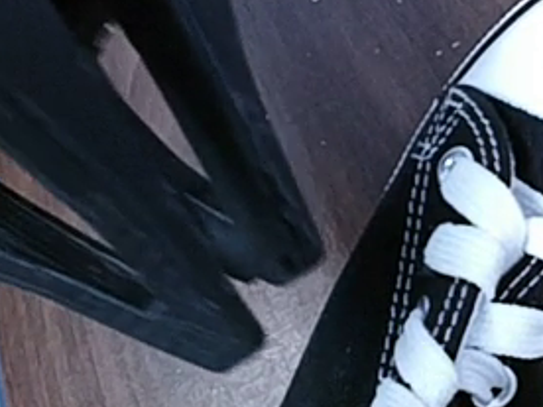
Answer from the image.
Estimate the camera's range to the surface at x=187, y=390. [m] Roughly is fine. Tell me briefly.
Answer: 0.19 m.
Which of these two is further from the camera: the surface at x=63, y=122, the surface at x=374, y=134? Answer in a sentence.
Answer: The surface at x=374, y=134 is the farther one.
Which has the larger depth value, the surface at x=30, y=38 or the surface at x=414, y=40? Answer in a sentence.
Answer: The surface at x=414, y=40 sits farther back.
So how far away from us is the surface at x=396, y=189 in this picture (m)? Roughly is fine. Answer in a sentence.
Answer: The surface at x=396, y=189 sits about 0.14 m away.
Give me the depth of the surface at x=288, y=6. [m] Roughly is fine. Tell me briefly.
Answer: 0.23 m or so.
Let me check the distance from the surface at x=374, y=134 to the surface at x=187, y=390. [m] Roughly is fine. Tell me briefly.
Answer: ~0.09 m
